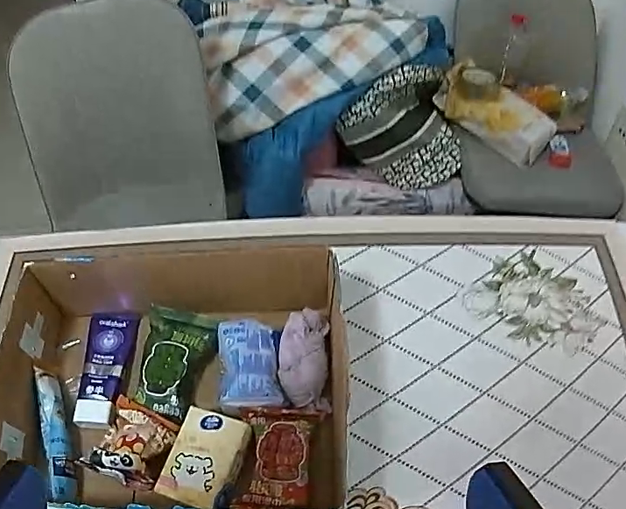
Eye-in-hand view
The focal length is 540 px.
The grey chair seen at (114, 115) is how far from the camera? In centimeters, please. Write not visible for anything that's not in the picture. ~97 cm
Give me the depth of point (406, 7). In centimeters, please. ~122 cm
Tell me which of point (87, 457) and point (80, 301) sits nearer to the lens. point (87, 457)
